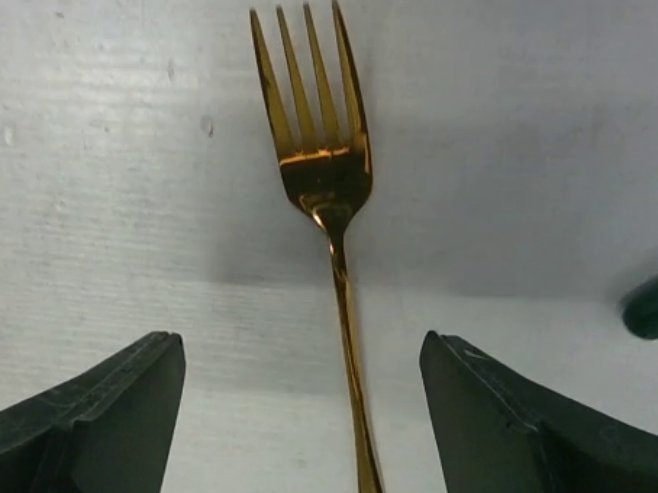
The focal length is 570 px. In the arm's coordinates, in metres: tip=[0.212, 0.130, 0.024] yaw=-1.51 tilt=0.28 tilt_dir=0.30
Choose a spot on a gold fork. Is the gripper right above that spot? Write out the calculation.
Gold fork: at (325, 166)
Spot straight below the gripper: (298, 284)
Gap right in the picture ≈ 0.006 m
Gap up in the picture ≈ 0.040 m
Picture right, in the arm's axes = (cos(yaw), sin(yaw)) = (cos(-1.51), sin(-1.51)) = (0.061, -0.998)
Picture up, in the arm's axes = (-sin(yaw), cos(yaw)) = (0.998, 0.061)
Move = gap right · picture right + gap up · picture up = 0.006 · (0.061, -0.998) + 0.040 · (0.998, 0.061) = (0.040, -0.004) m
Target = tip + move = (0.212, 0.130) + (0.040, -0.004) = (0.252, 0.126) m
Distance to move = √(0.040² + (-0.004)²) = 0.040 m
Lined up (within 0.02 m)? 0.040 ≥ 0.02, so no
